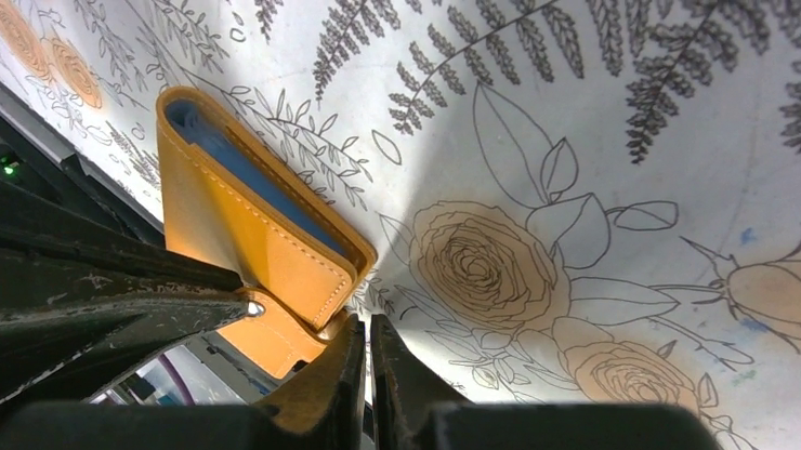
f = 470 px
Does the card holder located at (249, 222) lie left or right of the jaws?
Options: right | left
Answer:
left
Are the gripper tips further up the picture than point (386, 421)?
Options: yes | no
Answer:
yes
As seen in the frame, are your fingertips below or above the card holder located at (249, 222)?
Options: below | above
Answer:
below
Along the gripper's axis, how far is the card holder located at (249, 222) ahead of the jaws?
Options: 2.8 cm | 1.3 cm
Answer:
1.3 cm
